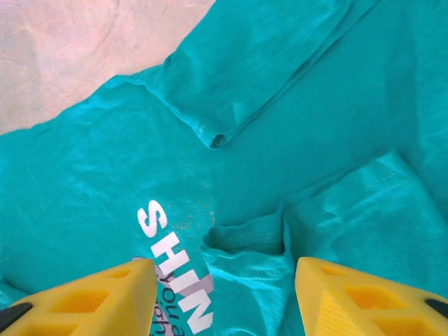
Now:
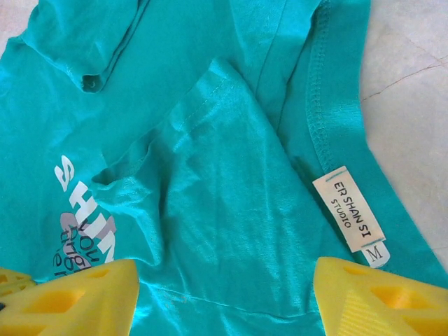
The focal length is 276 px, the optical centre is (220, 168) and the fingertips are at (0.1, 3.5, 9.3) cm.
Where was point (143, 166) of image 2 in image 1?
[285, 244]
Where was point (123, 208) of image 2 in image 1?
[248, 280]
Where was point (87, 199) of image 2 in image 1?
[177, 252]
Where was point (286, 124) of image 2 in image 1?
out of view
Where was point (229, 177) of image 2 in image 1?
[380, 266]
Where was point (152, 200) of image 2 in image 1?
[289, 279]
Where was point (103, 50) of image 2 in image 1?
[239, 111]
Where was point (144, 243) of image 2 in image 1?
[258, 316]
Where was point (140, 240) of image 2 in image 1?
[252, 312]
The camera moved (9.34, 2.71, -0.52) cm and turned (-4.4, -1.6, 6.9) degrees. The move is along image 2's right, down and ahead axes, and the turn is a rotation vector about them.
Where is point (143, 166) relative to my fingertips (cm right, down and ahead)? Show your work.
Match in image 1: (285, 244)
Lens distortion: small
With the camera's turn undone = (285, 244) rotated by (4.4, 1.6, -6.9) degrees = (299, 213)
Shift in x = 299 - 143 = 156 px
Pixels from centre = 299 - 220 = 79 px
Depth = (focal length * move right - pixels from centre * move ahead) / shift = (276 * 9.34 - 79 * (-0.52)) / 156 = (2577.84 - (-41.08)) / 156 = 2618.92 / 156 = 16.8 cm
Right of the camera = (x - centre x) * depth / focal length = (143 - 220) * 16.8 / 276 = -4.7 cm
Down from the camera = (y - centre y) * depth / focal length = (166 - 168) * 16.8 / 276 = -0.1 cm
From the fingertips = (right, down, depth) - fingertips = (-4.7, -0.1, 16.8) - (0.1, 3.5, 9.3) = (-4.8, -3.6, 7.5) cm
Between the fingers? no
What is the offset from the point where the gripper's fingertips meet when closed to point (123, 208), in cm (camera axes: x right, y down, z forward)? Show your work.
Match in image 1: (248, 280)
Lens distortion: small
With the camera's turn undone = (248, 280) rotated by (4.4, 1.6, -6.9) degrees = (267, 252)
Shift in x = 267 - 123 = 144 px
Pixels from centre = 267 - 220 = 47 px
Depth = (focal length * move right - pixels from centre * move ahead) / shift = (276 * 9.34 - 47 * (-0.52)) / 144 = (2577.84 - (-24.44)) / 144 = 2602.28 / 144 = 18.1 cm
Right of the camera = (x - centre x) * depth / focal length = (123 - 220) * 18.1 / 276 = -6.4 cm
Down from the camera = (y - centre y) * depth / focal length = (208 - 168) * 18.1 / 276 = 2.6 cm
From the fingertips = (right, down, depth) - fingertips = (-6.4, 2.6, 18.1) - (0.1, 3.5, 9.3) = (-6.5, -0.9, 8.8) cm
Between the fingers? no
